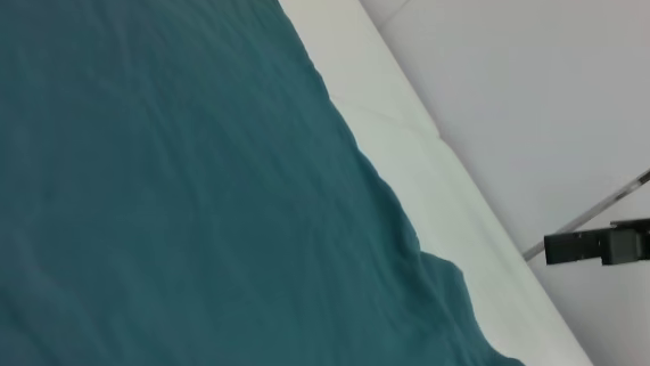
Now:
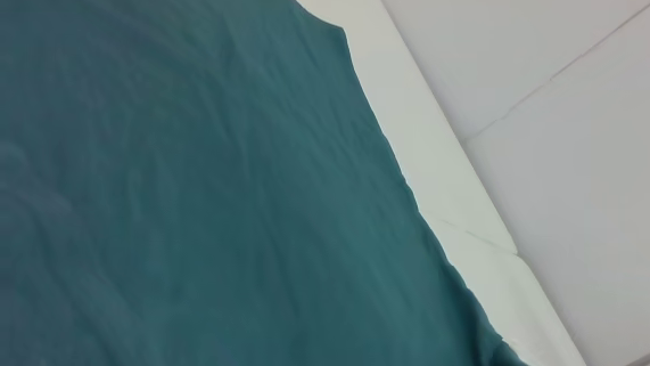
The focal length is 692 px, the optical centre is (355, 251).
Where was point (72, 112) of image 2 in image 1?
out of view
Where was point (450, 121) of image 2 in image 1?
[363, 3]
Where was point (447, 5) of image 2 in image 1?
out of view
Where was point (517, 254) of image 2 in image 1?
[439, 137]
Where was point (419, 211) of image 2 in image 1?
[330, 98]
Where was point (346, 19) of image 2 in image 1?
out of view
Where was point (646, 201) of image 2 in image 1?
[561, 71]
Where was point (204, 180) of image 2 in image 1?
[75, 71]
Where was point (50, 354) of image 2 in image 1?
out of view
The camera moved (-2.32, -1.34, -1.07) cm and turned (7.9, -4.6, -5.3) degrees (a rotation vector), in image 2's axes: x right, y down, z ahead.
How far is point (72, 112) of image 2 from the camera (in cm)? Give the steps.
Same point in image 1: out of view, so can't triangulate
Estimated depth ≈ 34.1 cm
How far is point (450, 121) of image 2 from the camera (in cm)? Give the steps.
Same point in image 1: (363, 3)
Lens distortion: small
Corrected for the turn = (363, 3) rotated by (-7.9, 4.6, 5.3) degrees = (435, 109)
Shift in x = 435 - 450 = -15 px
Pixels from centre = 435 - 355 = 80 px
Depth = (focal length × move right - pixels from centre × move ahead) / shift = (692 × (-2.32) - 80 × (-1.07)) / (-15) = (-1605.44 - (-85.6)) / (-15) = -1519.84 / (-15) = 101.3 cm
